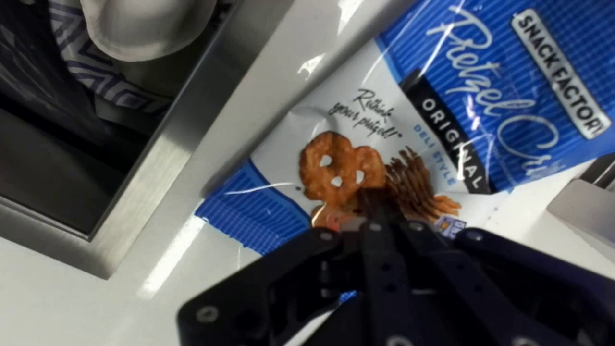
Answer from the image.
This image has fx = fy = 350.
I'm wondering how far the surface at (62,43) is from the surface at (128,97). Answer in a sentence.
Going straight from the surface at (128,97) to the surface at (62,43) covers 6.4 cm.
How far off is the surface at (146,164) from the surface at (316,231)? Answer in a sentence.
The estimated distance from the surface at (146,164) to the surface at (316,231) is 9.0 cm.
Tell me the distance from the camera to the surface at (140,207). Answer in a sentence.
The distance between the camera and the surface at (140,207) comes out to 16.7 cm.
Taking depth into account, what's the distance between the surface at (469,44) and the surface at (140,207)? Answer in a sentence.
Measured point to point, the surface at (469,44) and the surface at (140,207) are 16.3 cm apart.
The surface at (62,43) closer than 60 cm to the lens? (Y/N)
Y
